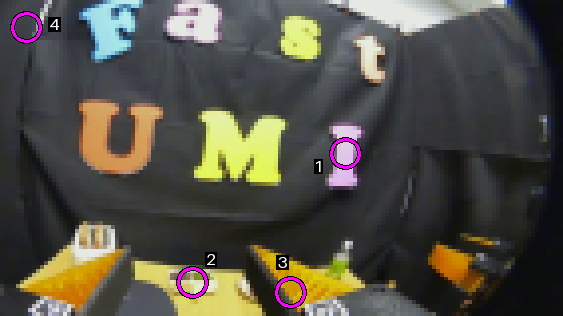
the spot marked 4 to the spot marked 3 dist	115.8cm
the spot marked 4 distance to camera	39.2cm
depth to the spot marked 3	9.9cm
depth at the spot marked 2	61.3cm
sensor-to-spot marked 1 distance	99.3cm
